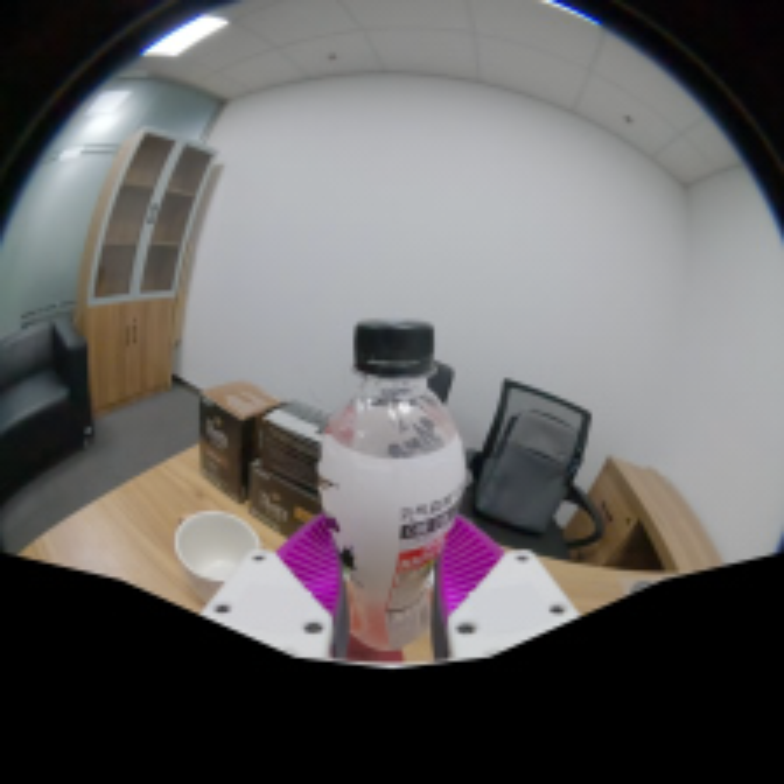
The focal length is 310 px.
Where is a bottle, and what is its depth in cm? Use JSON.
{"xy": [393, 460], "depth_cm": 9.1}
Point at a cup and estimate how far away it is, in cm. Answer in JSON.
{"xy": [211, 544], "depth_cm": 26.4}
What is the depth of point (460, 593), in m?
0.079
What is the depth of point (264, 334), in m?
1.752
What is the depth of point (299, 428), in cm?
32.5
